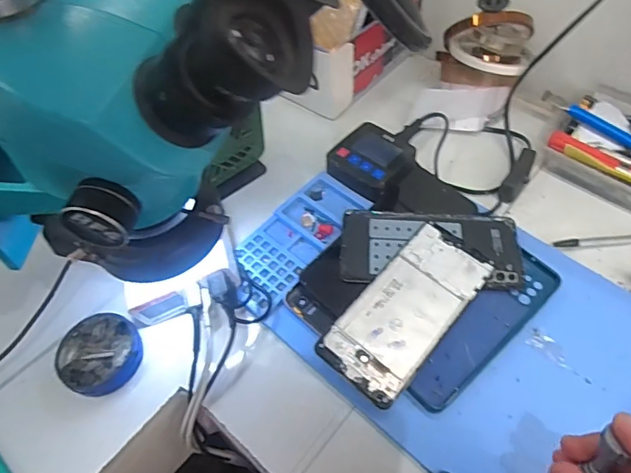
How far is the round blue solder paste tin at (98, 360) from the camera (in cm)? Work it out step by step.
Opposite edges: (55, 354), (143, 354)
True size ≈ 7.1 cm
Size in the image = 143 - 55 = 88 px
Focal length ≈ 490 px
Distance from the camera = focal length · true size / size in the image = 490 · 7.1 / 88 = 39.5 cm
